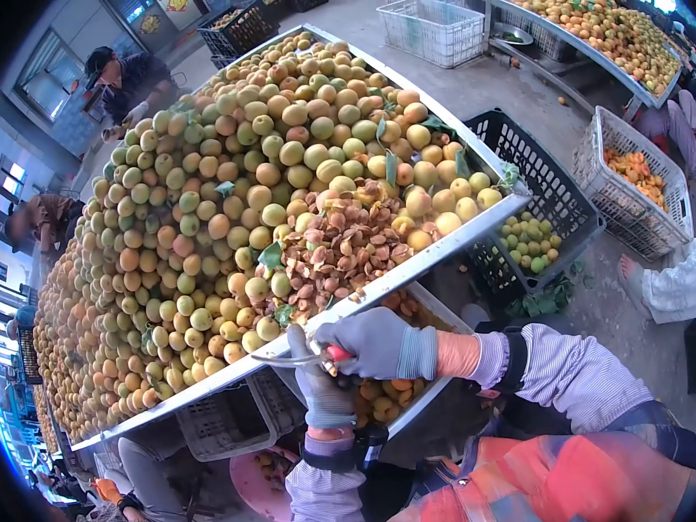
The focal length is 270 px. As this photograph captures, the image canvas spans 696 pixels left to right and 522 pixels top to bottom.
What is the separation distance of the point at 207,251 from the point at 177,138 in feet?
0.781

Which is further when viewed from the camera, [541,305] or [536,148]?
[541,305]

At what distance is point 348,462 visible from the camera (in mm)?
263

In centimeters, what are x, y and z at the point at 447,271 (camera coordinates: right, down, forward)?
(31.1, 3.2, 79.9)

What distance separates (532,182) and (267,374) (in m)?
0.978

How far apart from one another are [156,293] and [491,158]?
2.255 ft

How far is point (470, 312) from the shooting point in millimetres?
708

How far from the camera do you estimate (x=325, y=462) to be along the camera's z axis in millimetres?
252

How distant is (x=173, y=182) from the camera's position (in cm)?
40.4

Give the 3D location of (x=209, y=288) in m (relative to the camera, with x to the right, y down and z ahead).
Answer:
(-0.281, 0.056, 0.486)

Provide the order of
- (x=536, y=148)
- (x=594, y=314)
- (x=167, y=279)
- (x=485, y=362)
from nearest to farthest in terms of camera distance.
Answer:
(x=485, y=362) < (x=167, y=279) < (x=536, y=148) < (x=594, y=314)

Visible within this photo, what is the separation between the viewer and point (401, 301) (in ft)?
2.040

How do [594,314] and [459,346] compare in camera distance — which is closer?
[459,346]

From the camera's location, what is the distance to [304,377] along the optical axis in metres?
0.283

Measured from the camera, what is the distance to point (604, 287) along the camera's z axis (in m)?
0.664

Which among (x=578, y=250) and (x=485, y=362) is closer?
(x=485, y=362)

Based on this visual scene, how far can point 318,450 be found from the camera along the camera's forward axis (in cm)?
25.6

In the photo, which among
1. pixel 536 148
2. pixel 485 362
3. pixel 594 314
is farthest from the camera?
pixel 594 314

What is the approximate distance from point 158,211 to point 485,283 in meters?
0.882

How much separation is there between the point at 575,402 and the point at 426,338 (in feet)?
0.617

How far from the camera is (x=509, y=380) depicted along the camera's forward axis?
22.7 centimetres

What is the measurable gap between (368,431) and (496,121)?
2.805 ft

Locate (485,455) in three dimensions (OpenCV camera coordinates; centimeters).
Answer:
(20.0, 29.6, 28.4)
